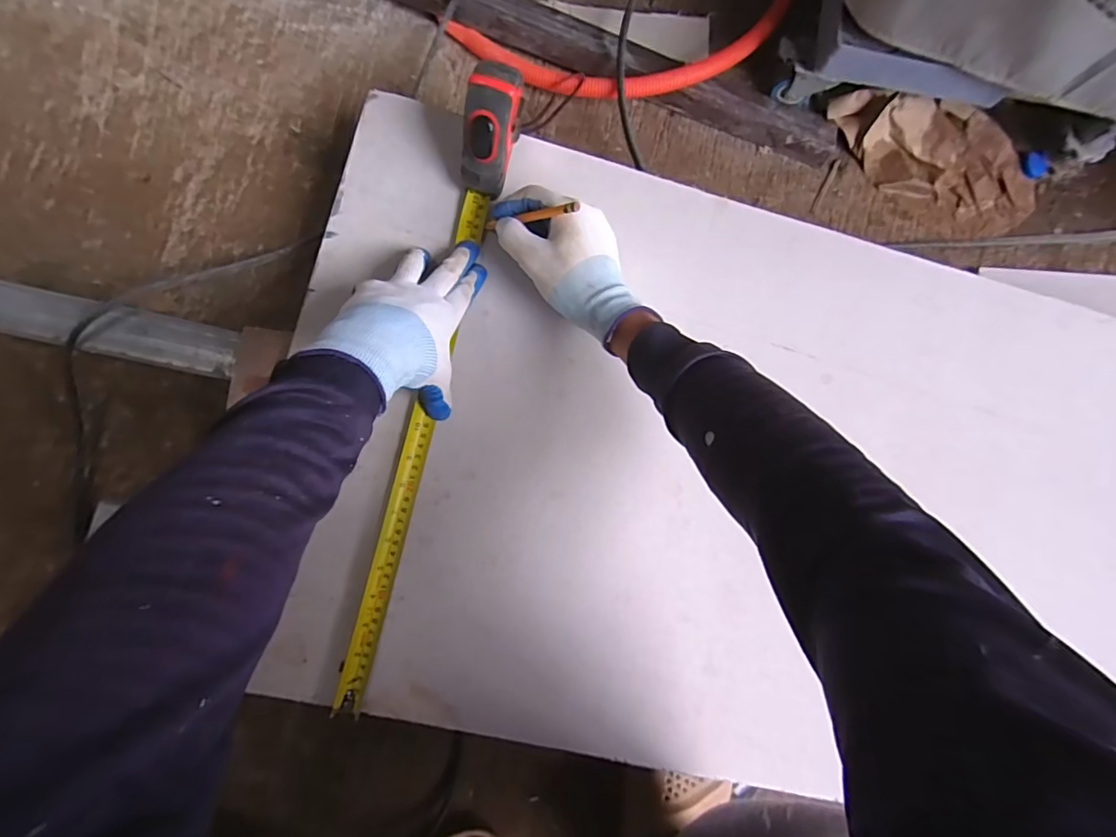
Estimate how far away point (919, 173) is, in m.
0.581
